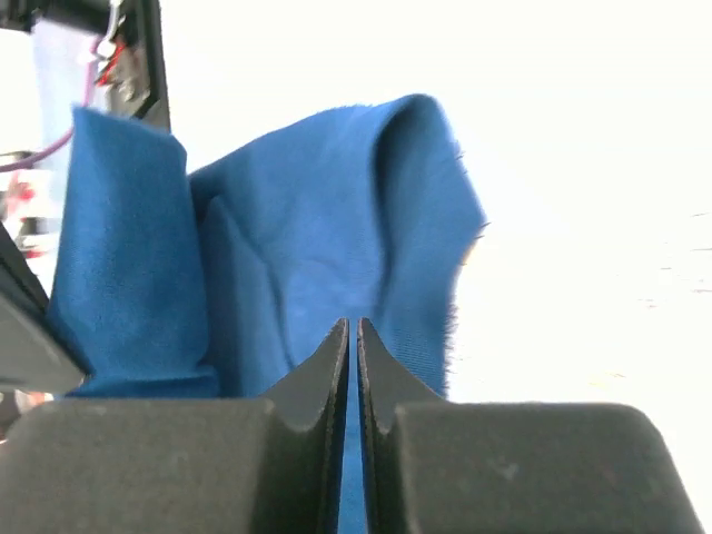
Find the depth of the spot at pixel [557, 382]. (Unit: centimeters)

Looks like 13.5 cm.

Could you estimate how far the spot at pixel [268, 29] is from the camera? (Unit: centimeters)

Close to 23.2 cm.

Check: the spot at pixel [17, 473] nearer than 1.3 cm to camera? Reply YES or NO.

NO

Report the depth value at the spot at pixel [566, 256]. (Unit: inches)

The depth is 5.2 in.

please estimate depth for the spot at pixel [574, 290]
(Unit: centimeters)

13.0 cm, roughly.

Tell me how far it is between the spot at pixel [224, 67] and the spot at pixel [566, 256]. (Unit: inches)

roughly 9.1 in

